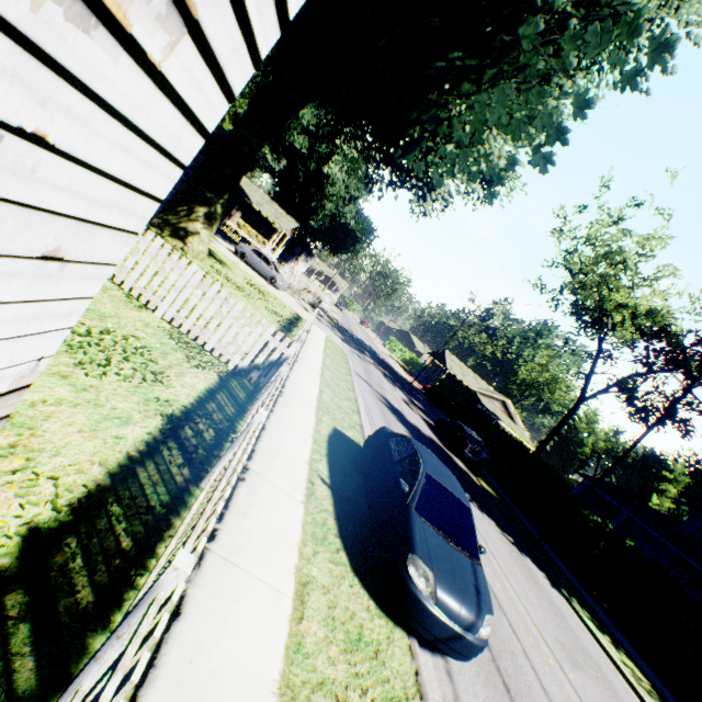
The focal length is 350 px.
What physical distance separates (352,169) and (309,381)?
148ft

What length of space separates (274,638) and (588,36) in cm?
1129

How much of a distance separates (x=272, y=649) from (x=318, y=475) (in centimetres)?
355

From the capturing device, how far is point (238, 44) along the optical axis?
1667mm

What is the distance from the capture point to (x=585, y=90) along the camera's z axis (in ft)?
23.9

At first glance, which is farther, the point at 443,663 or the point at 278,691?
the point at 443,663

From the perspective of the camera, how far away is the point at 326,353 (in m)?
18.8

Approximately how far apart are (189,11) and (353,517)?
6.79 metres

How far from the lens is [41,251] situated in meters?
1.50

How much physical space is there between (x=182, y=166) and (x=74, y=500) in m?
3.30

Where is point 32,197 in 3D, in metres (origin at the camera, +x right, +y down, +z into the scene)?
(-1.17, -0.56, 1.29)

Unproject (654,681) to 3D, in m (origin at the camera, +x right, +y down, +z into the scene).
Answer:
(9.32, 10.16, 10.78)

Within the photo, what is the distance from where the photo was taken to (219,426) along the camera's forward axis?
6.05 metres

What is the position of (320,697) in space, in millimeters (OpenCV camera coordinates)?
(-284, 3256, 3303)

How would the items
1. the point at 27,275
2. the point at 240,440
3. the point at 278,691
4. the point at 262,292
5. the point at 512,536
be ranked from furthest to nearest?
the point at 262,292
the point at 512,536
the point at 240,440
the point at 278,691
the point at 27,275

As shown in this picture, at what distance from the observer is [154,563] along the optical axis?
3379mm

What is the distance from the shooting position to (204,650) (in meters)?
2.96

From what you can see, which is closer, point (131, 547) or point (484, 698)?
point (131, 547)

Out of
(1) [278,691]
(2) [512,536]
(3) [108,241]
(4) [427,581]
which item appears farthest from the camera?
(2) [512,536]

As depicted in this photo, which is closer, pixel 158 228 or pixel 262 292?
pixel 158 228

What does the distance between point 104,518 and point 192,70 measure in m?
3.81

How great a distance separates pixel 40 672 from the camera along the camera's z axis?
228cm

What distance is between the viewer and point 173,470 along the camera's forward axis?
14.9 ft
